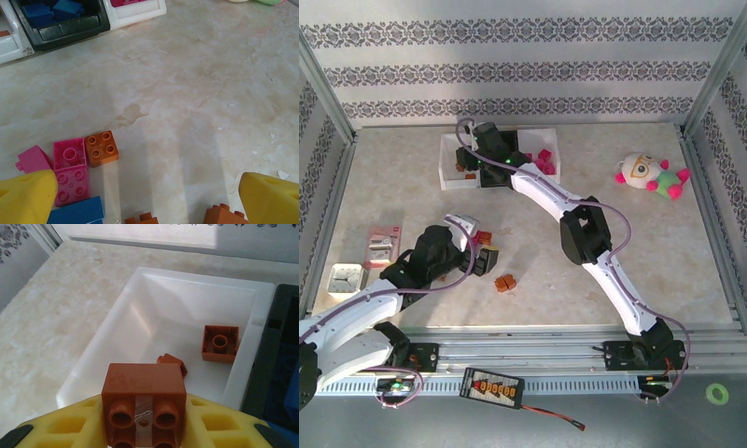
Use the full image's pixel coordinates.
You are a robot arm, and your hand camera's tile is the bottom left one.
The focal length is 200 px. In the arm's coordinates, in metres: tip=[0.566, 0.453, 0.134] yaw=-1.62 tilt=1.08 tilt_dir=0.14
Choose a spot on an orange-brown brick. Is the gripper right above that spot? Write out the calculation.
Orange-brown brick: at (143, 388)
Spot straight below the gripper: (142, 404)
Error right in the picture ~ 0.008 m
Error up in the picture ~ 0.000 m
Picture right, in the arm's axes = (cos(yaw), sin(yaw)) = (cos(-1.62), sin(-1.62)) = (-0.049, -0.999)
Picture up, in the arm's axes = (-sin(yaw), cos(yaw)) = (0.999, -0.049)
Move = error right * picture right + error up * picture up = 0.008 * (-0.049, -0.999) + 0.000 * (0.999, -0.049) = (0.000, -0.008) m
New position = tip + move = (0.566, 0.453) + (0.000, -0.008) = (0.566, 0.445) m
Length of the move = sqrt(0.000**2 + (-0.008)**2) = 0.008 m
Lined up (within 0.02 m)? 0.008 < 0.02, so yes
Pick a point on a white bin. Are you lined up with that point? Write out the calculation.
White bin: at (106, 325)
Spot straight below the gripper: (142, 404)
Error right in the picture ~ -0.044 m
Error up in the picture ~ 0.078 m
Picture right, in the arm's axes = (cos(yaw), sin(yaw)) = (cos(-1.62), sin(-1.62)) = (-0.049, -0.999)
Picture up, in the arm's axes = (-sin(yaw), cos(yaw)) = (0.999, -0.049)
Move = error right * picture right + error up * picture up = -0.044 * (-0.049, -0.999) + 0.078 * (0.999, -0.049) = (0.080, 0.040) m
New position = tip + move = (0.566, 0.453) + (0.080, 0.040) = (0.646, 0.493) m
Length of the move = sqrt(0.080**2 + 0.040**2) = 0.089 m
Lined up (within 0.02 m)? 0.089 >= 0.02, so no
